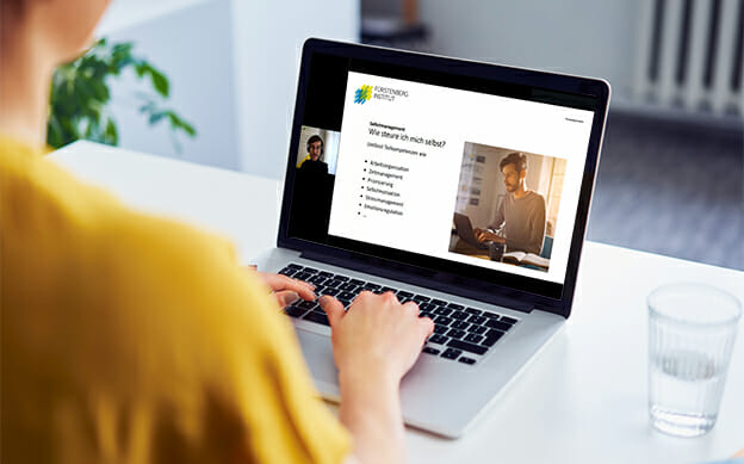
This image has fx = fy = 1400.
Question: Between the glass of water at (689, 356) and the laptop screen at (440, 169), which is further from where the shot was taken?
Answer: The laptop screen.

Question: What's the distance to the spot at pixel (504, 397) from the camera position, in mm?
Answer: 1247 mm.

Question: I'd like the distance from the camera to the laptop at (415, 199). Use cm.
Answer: 140.6 cm.

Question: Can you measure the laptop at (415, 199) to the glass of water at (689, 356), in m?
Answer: 0.338 m.

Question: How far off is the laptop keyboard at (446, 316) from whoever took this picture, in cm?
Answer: 135.0 cm.

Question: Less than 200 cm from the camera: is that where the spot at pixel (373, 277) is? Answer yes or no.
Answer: Yes.

